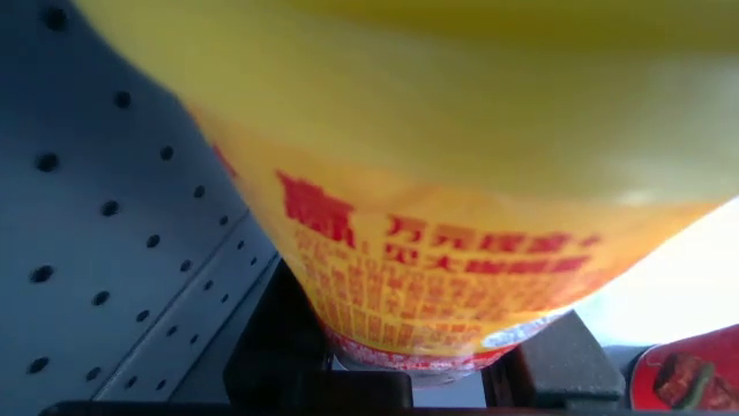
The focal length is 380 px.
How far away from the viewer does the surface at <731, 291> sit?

8.9 inches.

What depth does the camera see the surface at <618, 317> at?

8.5 inches.

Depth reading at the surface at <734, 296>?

8.8 inches.

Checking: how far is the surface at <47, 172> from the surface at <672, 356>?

10.2 inches.

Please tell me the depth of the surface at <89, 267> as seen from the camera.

4.7 inches.

